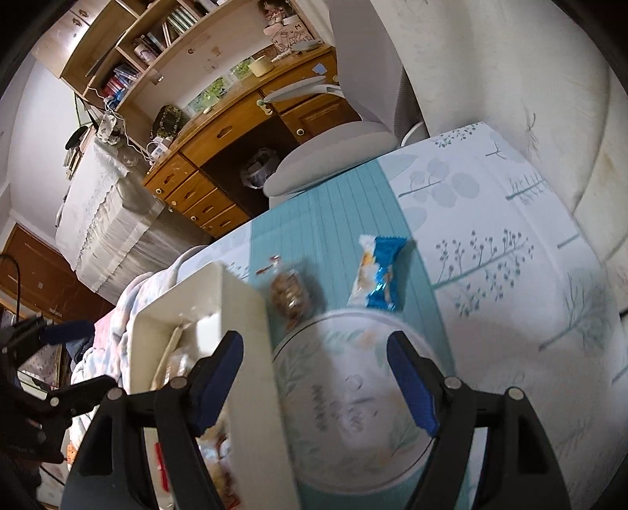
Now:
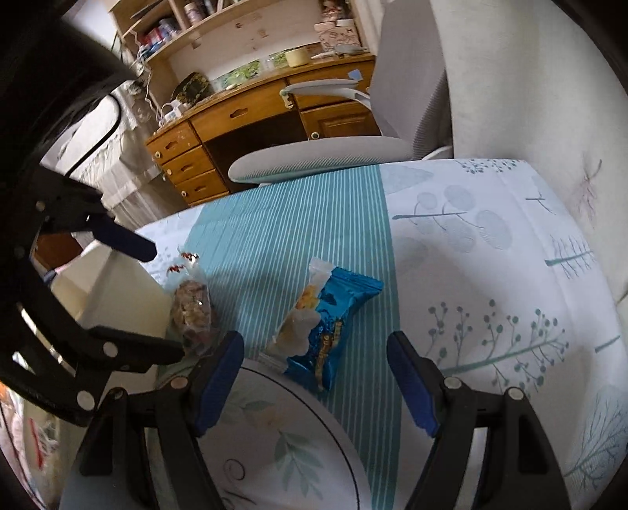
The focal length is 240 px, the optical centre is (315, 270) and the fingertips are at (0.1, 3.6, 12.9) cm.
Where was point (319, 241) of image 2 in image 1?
[356, 223]
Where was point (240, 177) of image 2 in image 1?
[277, 194]
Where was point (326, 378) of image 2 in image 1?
[392, 298]
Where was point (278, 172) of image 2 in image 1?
[305, 182]
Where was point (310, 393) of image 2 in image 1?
[384, 312]
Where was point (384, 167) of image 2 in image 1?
[381, 159]
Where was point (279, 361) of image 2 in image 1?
[361, 300]
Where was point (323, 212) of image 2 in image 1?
[351, 204]
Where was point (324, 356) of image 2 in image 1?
[388, 286]
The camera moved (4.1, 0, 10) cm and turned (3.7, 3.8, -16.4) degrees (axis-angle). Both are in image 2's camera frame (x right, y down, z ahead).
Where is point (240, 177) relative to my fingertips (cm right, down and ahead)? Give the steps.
Match in image 1: (277, 194)
Lens distortion: too large to triangulate
Depth ≈ 27.3 cm
Right of the camera ≈ -9.4 cm
Down from the camera ≈ -11.6 cm
Offset = (right, down, depth) − fingertips = (-9.4, -11.6, 27.3) − (0.1, 3.6, 12.9) = (-9.5, -15.2, 14.4) cm
Between the fingers? no
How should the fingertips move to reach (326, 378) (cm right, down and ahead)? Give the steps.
Match in image 1: (392, 298)
Lens distortion: too large to triangulate
Depth ≈ 12.3 cm
Right of the camera ≈ 0.6 cm
Down from the camera ≈ 6.0 cm
Offset = (right, down, depth) − fingertips = (0.6, 6.0, 12.3) − (0.1, 3.6, 12.9) = (0.5, 2.4, -0.6) cm
Between the fingers? no
